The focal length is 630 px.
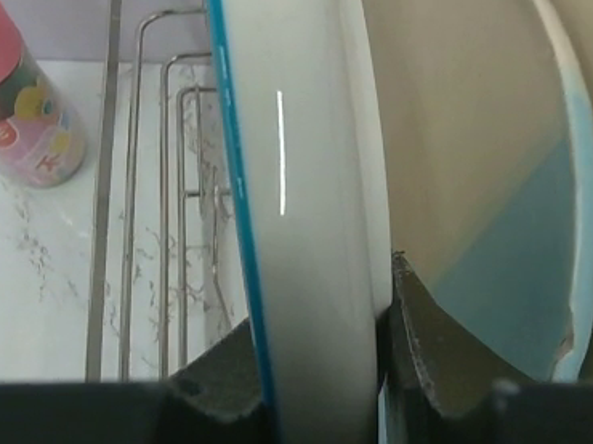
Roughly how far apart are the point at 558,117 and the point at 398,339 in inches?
3.06

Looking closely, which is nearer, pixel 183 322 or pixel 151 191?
pixel 183 322

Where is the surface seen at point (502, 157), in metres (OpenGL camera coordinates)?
(0.054, 0.017, -0.160)

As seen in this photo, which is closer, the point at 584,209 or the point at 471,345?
the point at 471,345

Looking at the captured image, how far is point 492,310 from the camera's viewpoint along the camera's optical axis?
0.531 ft

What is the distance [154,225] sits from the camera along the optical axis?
1.127ft

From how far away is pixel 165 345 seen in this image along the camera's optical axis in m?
0.32

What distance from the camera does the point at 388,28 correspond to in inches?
8.44

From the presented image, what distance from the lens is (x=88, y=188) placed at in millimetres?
350

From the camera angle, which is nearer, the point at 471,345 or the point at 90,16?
the point at 471,345

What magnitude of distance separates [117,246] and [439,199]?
0.20 metres

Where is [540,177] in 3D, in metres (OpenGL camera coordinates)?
(0.059, 0.011, -0.146)

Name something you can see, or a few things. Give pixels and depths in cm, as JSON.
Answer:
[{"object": "racked plates", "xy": [492, 114], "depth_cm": 16.4}, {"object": "blue-edged plate", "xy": [302, 114], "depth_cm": 7.1}]

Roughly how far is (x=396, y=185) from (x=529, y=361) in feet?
0.26

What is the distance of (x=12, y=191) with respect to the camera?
34.9 cm

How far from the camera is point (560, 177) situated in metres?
0.14

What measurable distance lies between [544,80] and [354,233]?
0.09 m

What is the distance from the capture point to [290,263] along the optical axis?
0.07 m
